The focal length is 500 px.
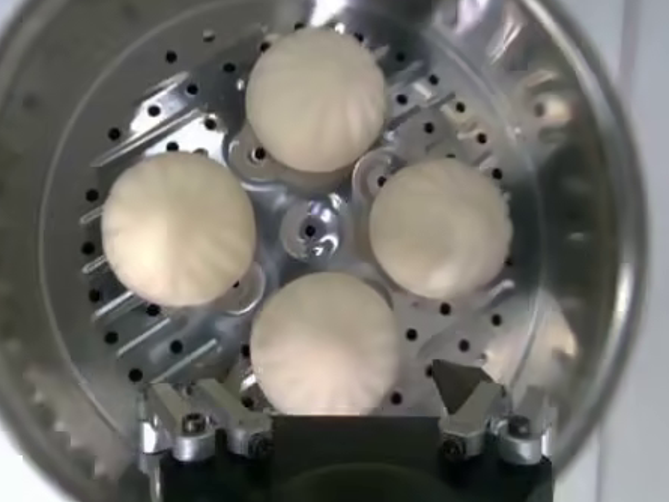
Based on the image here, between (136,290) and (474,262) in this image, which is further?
(474,262)

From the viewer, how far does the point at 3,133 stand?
204 millimetres

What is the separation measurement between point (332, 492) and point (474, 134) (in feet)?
0.753

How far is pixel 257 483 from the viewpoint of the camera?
0.134m

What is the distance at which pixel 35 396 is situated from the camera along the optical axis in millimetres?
190

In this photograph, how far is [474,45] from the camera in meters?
0.283

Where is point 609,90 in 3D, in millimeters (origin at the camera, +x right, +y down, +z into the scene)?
(130, -75, 240)

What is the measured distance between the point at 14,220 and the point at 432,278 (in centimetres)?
20.2

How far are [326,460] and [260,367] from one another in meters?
0.101

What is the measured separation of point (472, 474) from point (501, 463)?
12 mm

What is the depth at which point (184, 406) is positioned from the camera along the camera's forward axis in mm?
158

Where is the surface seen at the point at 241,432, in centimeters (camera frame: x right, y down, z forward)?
(-2.7, 5.3, 14.5)

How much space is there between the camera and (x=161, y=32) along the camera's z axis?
276 mm

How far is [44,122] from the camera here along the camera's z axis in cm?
23.5

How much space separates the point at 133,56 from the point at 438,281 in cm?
20.6

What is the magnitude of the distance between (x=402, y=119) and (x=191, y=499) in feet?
0.767

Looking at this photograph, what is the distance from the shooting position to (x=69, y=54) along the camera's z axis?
231mm

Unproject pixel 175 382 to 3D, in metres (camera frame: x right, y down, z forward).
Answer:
(-0.083, 0.069, 0.256)

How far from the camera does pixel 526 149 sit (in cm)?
28.3

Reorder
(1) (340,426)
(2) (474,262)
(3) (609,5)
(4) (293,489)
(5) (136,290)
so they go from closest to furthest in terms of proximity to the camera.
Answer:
1. (4) (293,489)
2. (1) (340,426)
3. (5) (136,290)
4. (2) (474,262)
5. (3) (609,5)

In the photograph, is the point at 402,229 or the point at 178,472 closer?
the point at 178,472

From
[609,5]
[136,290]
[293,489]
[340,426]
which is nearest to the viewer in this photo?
[293,489]

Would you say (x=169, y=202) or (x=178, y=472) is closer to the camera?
(x=178, y=472)
